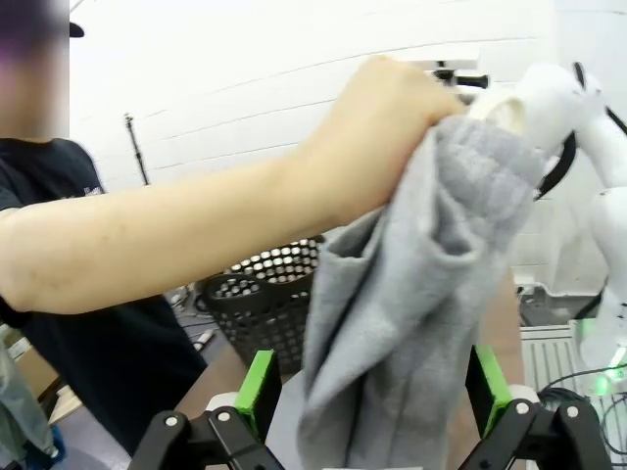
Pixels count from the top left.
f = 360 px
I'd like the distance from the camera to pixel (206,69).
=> 174.7 centimetres
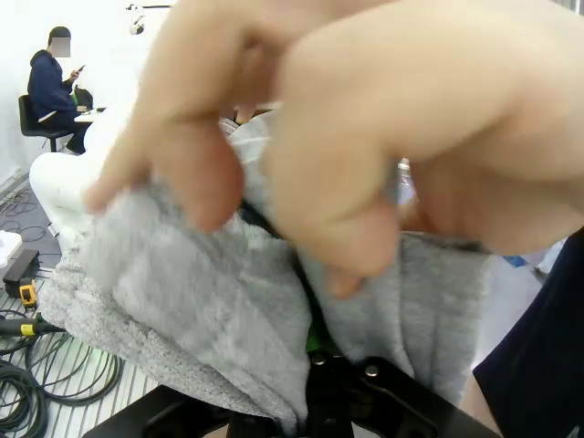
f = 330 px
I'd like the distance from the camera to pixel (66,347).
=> 59.5 centimetres
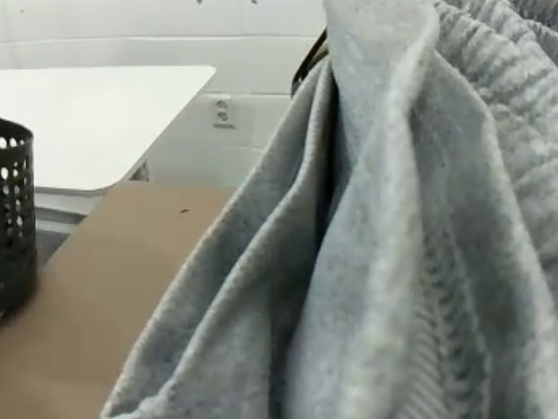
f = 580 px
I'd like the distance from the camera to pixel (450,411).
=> 7.3 centimetres
